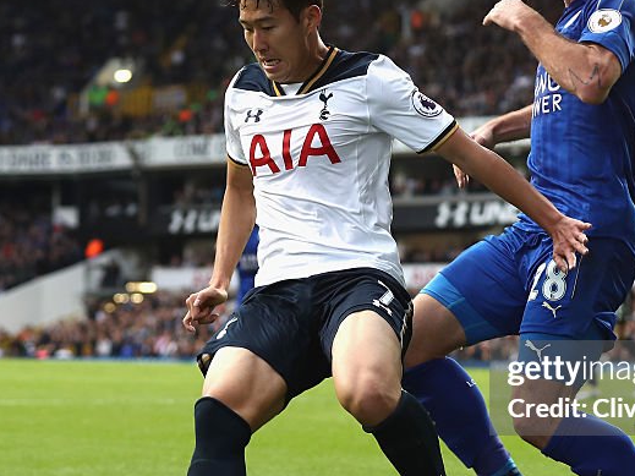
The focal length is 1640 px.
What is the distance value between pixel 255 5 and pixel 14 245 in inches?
1770

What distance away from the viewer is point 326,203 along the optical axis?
16.5ft

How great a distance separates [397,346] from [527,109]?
1.34 m

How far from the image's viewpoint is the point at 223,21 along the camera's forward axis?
4737cm

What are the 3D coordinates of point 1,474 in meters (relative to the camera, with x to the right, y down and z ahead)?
(-1.88, 1.41, 9.83)

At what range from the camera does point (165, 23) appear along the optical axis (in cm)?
4927

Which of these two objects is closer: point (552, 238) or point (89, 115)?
point (552, 238)

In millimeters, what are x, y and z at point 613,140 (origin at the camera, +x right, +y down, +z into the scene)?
(958, -317, 5280)

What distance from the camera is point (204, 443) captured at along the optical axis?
4809mm

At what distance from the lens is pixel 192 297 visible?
5.12m

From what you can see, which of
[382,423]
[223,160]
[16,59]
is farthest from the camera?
[16,59]

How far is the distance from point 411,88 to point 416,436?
3.46 ft

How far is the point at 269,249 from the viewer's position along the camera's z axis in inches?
201

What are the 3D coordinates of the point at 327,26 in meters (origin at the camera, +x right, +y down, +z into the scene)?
(0.26, -5.61, 43.49)

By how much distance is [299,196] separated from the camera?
5.03 meters

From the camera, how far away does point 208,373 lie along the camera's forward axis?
4.97 meters

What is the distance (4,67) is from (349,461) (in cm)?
4250

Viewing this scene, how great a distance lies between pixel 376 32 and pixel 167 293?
8902 mm

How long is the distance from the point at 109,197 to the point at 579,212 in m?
45.1

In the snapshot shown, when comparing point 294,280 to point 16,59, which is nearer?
point 294,280

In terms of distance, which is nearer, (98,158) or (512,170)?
(512,170)

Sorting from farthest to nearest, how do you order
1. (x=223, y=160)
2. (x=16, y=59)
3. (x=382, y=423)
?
(x=16, y=59) > (x=223, y=160) > (x=382, y=423)

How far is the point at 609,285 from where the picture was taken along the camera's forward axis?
525 cm
